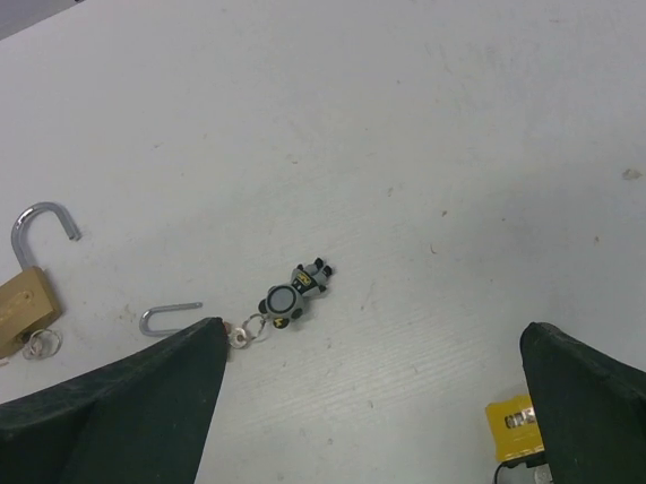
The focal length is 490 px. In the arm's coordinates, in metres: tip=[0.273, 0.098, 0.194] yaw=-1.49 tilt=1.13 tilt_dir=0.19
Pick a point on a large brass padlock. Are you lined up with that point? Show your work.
Large brass padlock: at (18, 310)
Going straight down, the gripper lands at: (443, 366)
Error right in the picture: about -0.351 m
Error up in the picture: about 0.047 m
Picture right, in the arm's axes = (cos(yaw), sin(yaw)) = (cos(-1.49), sin(-1.49)) = (0.081, -0.997)
Picture up, in the arm's axes = (-sin(yaw), cos(yaw)) = (0.997, 0.081)
Move = error right * picture right + error up * picture up = -0.351 * (0.081, -0.997) + 0.047 * (0.997, 0.081) = (0.018, 0.354) m
New position = tip + move = (0.273, 0.098) + (0.018, 0.354) = (0.291, 0.452) m
Length of the move = sqrt(0.018^2 + 0.354^2) = 0.354 m
Lined up (within 0.02 m)? 0.354 >= 0.02, so no
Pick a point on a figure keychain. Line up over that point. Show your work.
Figure keychain: at (282, 305)
Going straight down, the gripper lands at: (443, 366)
Error right in the picture: about -0.111 m
Error up in the picture: about 0.042 m
Picture right, in the arm's axes = (cos(yaw), sin(yaw)) = (cos(-1.49), sin(-1.49)) = (0.081, -0.997)
Picture up, in the arm's axes = (-sin(yaw), cos(yaw)) = (0.997, 0.081)
Move = error right * picture right + error up * picture up = -0.111 * (0.081, -0.997) + 0.042 * (0.997, 0.081) = (0.033, 0.114) m
New position = tip + move = (0.273, 0.098) + (0.033, 0.114) = (0.306, 0.212) m
Length of the move = sqrt(0.033^2 + 0.114^2) = 0.119 m
Lined up already (within 0.02 m)? 0.119 >= 0.02, so no
